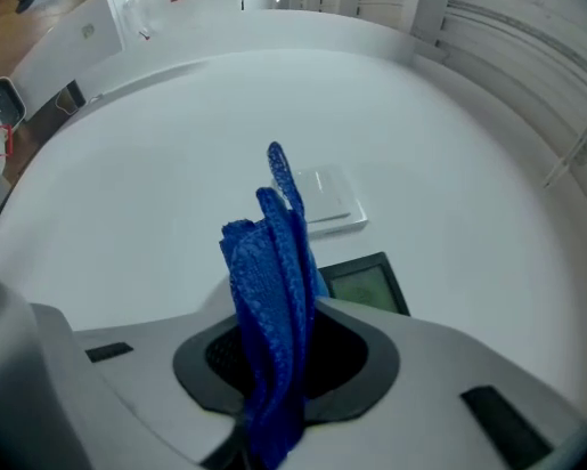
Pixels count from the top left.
Judge whether the cloth seen at (272,268) lies more than 4.5cm away from the camera.
Answer:
yes
How far is the point at (274,250) from where the picture was taken?
Answer:
In this image, the depth of the point at (274,250) is roughly 8.5cm.
